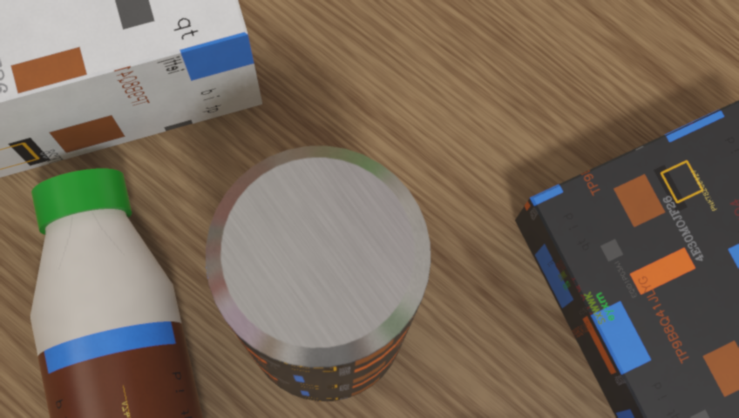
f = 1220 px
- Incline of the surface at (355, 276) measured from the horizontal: 0°
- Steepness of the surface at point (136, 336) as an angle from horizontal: 27°
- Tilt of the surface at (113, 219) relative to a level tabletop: 50°
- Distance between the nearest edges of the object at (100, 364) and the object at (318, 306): 0.7 inches
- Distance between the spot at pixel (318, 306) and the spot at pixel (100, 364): 4.4 inches
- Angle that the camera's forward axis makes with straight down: 13°
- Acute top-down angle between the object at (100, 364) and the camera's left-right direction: 76°
